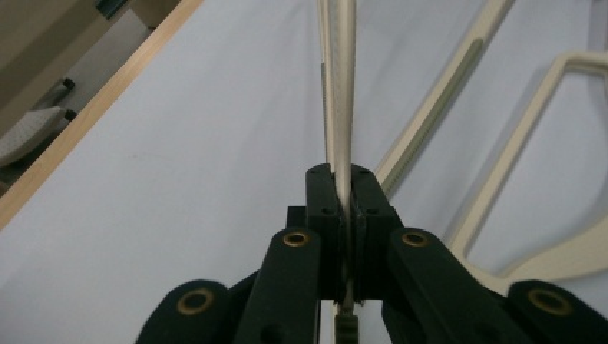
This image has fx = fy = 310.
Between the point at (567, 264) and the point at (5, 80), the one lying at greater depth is the point at (5, 80).
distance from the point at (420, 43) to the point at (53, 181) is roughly thirty-seven centimetres
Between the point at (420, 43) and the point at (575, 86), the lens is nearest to the point at (575, 86).
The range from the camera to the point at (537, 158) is seventeen centimetres.
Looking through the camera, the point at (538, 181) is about seventeen centimetres away.
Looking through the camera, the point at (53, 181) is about thirty-two centimetres away.
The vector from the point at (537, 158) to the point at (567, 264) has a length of six centimetres.
